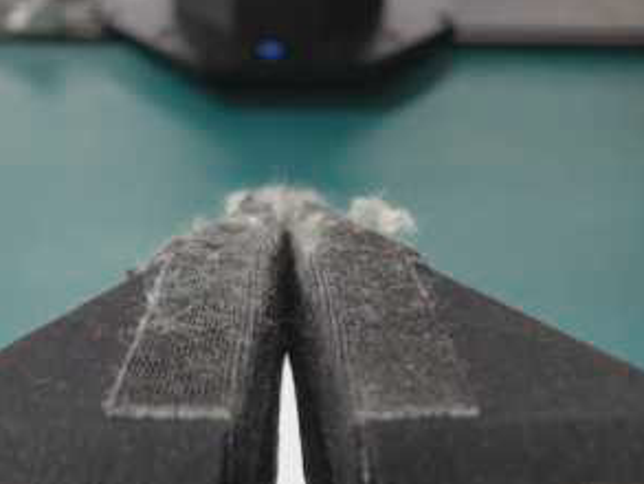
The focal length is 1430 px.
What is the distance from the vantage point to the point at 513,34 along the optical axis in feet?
2.89

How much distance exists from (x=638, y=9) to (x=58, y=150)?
402 millimetres

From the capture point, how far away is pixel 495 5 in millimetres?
921

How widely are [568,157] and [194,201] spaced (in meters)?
0.20

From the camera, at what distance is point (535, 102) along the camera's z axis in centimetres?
81.5

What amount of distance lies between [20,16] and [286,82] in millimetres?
182

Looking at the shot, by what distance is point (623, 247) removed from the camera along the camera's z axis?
692 mm

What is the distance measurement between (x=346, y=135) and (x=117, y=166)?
12.6 centimetres

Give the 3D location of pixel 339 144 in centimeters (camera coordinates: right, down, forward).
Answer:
(0.9, -5.2, 76.6)

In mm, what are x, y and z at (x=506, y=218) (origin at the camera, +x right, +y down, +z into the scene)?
(91, -11, 708)

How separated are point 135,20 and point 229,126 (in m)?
0.12

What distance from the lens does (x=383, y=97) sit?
813 millimetres

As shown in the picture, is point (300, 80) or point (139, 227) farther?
point (300, 80)

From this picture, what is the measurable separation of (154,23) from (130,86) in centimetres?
6.5

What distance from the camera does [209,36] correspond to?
0.84 meters

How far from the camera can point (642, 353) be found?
622 millimetres

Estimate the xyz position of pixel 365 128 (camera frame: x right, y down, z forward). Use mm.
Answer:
(24, -62, 781)

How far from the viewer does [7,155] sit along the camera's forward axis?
73.7cm

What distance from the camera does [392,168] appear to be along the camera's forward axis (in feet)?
2.44
